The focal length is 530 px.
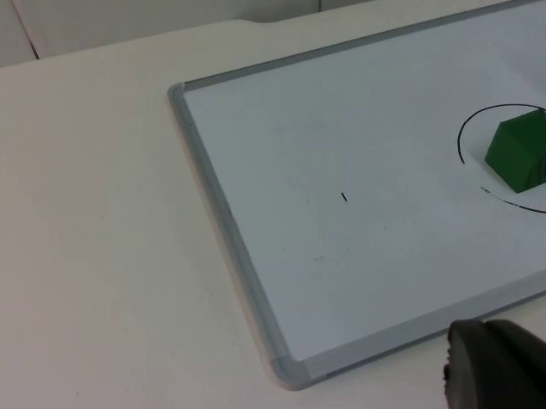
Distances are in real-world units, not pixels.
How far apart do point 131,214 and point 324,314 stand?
20.9cm

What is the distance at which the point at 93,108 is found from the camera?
615mm

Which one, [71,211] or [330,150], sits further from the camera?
[330,150]

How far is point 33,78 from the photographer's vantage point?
2.159 ft

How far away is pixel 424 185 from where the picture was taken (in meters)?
0.511

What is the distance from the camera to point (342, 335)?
16.16 inches

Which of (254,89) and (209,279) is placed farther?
(254,89)

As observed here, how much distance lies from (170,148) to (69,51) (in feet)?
0.809

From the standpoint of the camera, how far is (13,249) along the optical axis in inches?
18.98

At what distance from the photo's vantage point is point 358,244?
1.532ft

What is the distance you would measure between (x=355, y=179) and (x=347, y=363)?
19.2cm

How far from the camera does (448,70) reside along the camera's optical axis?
63.1cm

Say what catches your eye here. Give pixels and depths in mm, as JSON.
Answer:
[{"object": "green cube", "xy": [522, 151], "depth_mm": 474}]

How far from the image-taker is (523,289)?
1.416ft

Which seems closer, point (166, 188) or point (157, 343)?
point (157, 343)

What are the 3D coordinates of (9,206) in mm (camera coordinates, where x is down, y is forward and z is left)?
(2, 518, 255)

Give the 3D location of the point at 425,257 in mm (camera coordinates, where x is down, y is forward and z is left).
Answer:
(45, 456, -131)

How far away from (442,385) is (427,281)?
0.286ft
